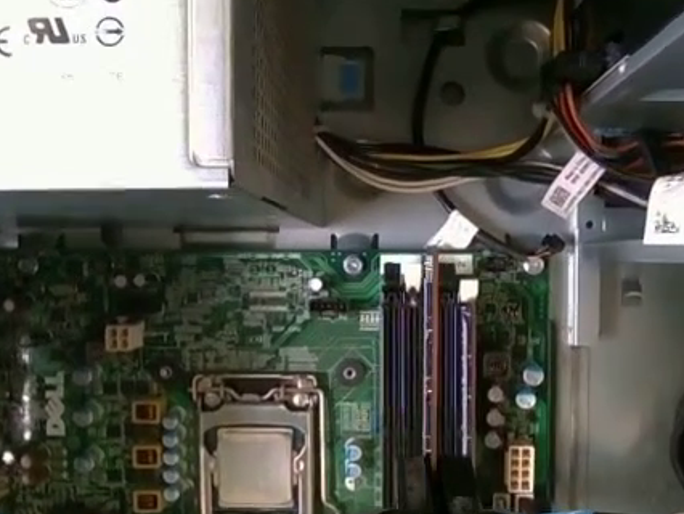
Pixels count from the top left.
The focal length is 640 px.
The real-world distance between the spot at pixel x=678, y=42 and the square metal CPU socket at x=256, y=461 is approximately 204 mm.
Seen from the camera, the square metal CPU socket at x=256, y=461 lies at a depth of 252 mm.
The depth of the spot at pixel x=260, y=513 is 253 mm.
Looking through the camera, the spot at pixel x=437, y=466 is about 151 mm away.
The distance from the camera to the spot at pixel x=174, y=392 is 259 mm.
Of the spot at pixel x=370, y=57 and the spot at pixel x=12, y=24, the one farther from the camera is the spot at pixel x=370, y=57.
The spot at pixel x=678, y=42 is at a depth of 144 mm.
